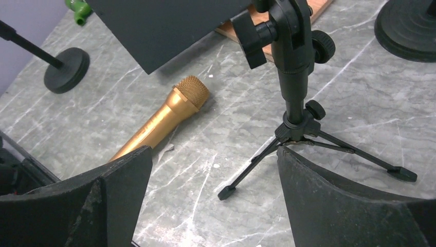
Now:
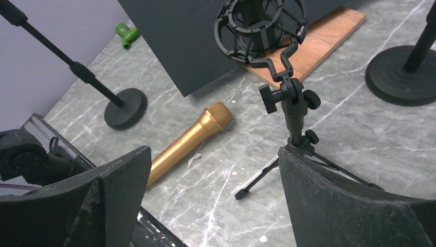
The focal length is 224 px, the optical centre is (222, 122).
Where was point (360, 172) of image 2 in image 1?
[379, 152]
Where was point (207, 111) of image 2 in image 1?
[176, 89]
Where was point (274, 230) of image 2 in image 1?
[271, 236]
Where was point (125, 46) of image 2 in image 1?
[79, 22]
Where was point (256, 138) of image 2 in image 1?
[241, 119]
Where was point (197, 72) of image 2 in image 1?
[161, 41]
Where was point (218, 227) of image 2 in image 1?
[200, 237]
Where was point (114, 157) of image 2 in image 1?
[69, 156]
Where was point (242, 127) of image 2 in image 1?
[223, 106]
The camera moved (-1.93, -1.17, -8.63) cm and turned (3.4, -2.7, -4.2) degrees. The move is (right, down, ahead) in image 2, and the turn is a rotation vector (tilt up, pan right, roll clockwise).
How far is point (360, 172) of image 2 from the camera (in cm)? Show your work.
Same point in image 1: (379, 152)
Lens distortion: small
With the camera's turn undone = (379, 152) rotated by (-3.4, 2.7, 4.2) degrees = (394, 179)
Parallax in x = 394 − 360 = 34 px
Pixels from centre = 394 − 222 = 172 px
Depth = (focal length × move right − pixels from centre × move ahead) / parallax = (224 × (-1.93) − 172 × (-8.63)) / 34 = (-432.32 − (-1484.36)) / 34 = 1052.04 / 34 = 30.9 cm
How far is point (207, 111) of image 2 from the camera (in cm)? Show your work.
Same point in image 1: (176, 89)
Lens distortion: small
With the camera's turn undone = (176, 89) rotated by (-3.4, 2.7, 4.2) degrees = (189, 100)
Parallax in x = 189 − 207 = -18 px
Pixels from centre = 189 − 222 = -33 px
Depth = (focal length × move right − pixels from centre × move ahead) / parallax = (224 × (-1.93) − (-33) × (-8.63)) / (-18) = (-432.32 − 284.79) / (-18) = -717.11 / (-18) = 39.8 cm
